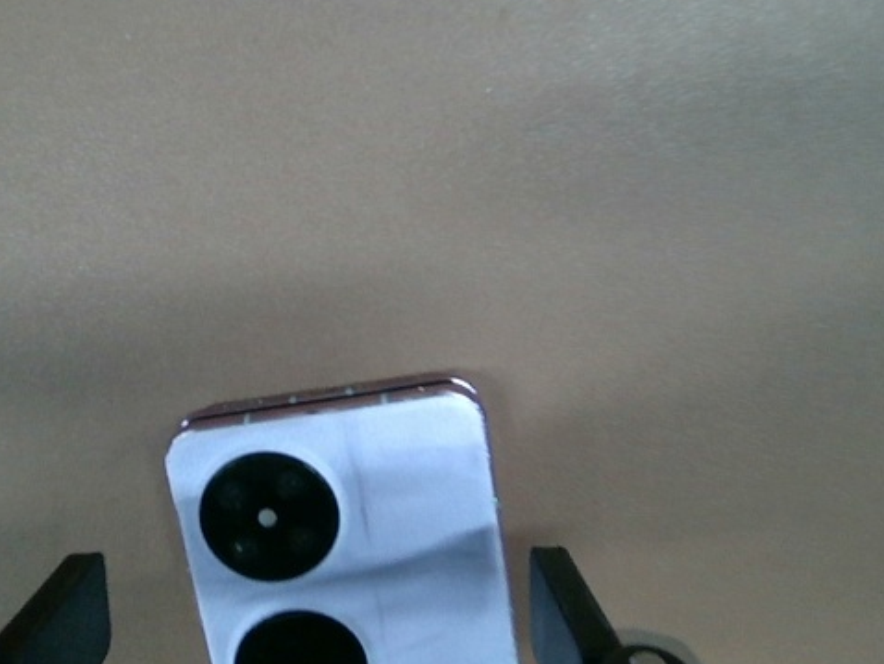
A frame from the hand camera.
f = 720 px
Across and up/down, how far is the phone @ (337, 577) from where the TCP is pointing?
4 millimeters right and 3 millimeters down
